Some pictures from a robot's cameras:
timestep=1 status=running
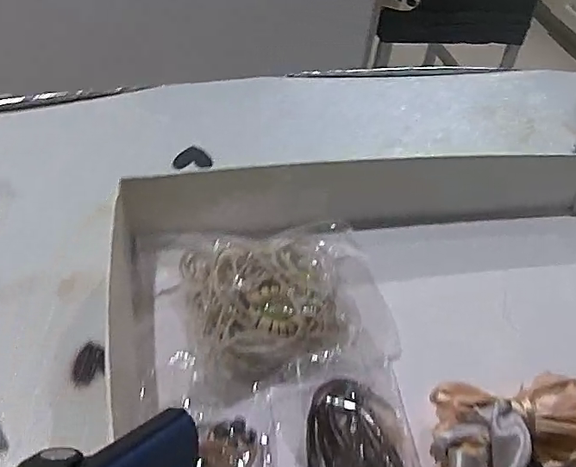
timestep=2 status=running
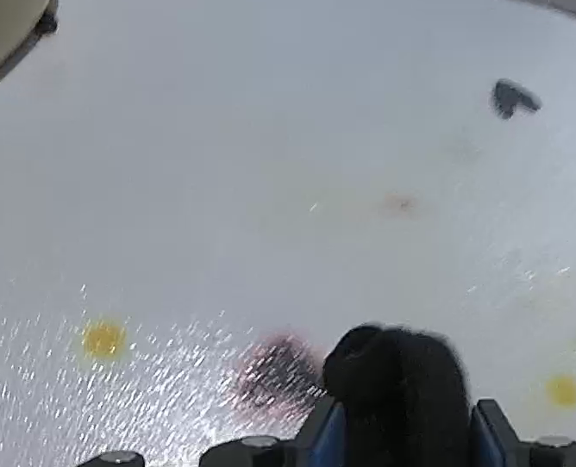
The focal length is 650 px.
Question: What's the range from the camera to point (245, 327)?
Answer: Point (245, 327) lies at roughly 21.5 cm from the camera.

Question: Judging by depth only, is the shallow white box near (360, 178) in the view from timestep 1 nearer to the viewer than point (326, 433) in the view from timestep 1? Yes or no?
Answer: no

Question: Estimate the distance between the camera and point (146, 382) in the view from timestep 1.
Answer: The camera depth at point (146, 382) in the view from timestep 1 is 31.6 cm.

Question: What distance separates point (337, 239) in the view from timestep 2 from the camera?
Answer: Measured from the camera, point (337, 239) in the view from timestep 2 is 24.2 cm away.

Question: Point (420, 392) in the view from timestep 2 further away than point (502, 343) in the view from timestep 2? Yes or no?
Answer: no

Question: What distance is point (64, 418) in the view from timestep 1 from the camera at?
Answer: As far as I can tell, point (64, 418) in the view from timestep 1 is 30.3 cm from the camera.

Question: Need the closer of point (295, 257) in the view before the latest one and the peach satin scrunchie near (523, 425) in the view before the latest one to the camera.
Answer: The nearer to the camera, of point (295, 257) in the view before the latest one and the peach satin scrunchie near (523, 425) in the view before the latest one, is the peach satin scrunchie near (523, 425) in the view before the latest one.

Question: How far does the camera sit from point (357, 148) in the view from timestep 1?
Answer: The distance between the lens and point (357, 148) in the view from timestep 1 is 46.5 cm.

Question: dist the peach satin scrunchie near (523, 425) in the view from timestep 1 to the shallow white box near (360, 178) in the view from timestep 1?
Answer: The Euclidean distance from the peach satin scrunchie near (523, 425) in the view from timestep 1 to the shallow white box near (360, 178) in the view from timestep 1 measures 17.8 cm.

